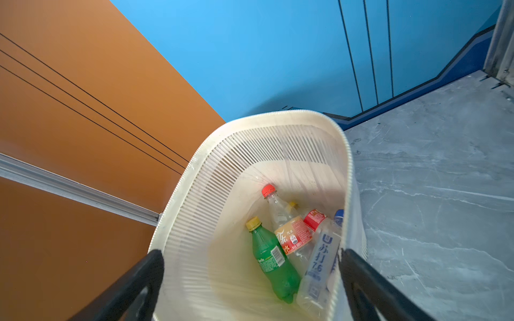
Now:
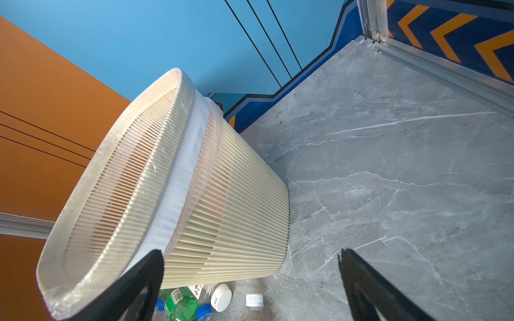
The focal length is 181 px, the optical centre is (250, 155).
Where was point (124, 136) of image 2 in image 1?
[212, 151]
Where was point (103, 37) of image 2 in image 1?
[203, 38]
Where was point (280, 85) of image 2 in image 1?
[362, 109]
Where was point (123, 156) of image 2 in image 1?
[208, 172]
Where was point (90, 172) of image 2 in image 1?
[181, 187]
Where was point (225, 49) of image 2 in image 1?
[320, 66]
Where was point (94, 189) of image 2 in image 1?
[183, 205]
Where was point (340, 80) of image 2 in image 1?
[447, 123]
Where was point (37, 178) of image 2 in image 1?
[103, 156]
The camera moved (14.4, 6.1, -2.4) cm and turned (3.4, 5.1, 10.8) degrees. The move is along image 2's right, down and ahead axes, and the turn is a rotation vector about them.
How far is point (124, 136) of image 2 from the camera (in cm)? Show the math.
Same point in image 1: (212, 151)
Lens distortion: small
Corrected for the turn = (212, 151) rotated by (-3.4, -5.1, -10.8) degrees = (196, 171)
Parallax in x = 196 - 124 = 72 px
Pixels from centre = 196 - 250 = -54 px
Depth = (focal length · move right - pixels from centre · move ahead) / parallax = (181 · 14.4 - (-54) · (-2.4)) / 72 = (2606.4 - 129.6) / 72 = 2476.8 / 72 = 34.4 cm
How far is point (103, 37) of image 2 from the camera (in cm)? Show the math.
Same point in image 1: (203, 38)
Lens distortion: small, but non-square pixels can throw off triangulation
Depth ≈ 37.0 cm
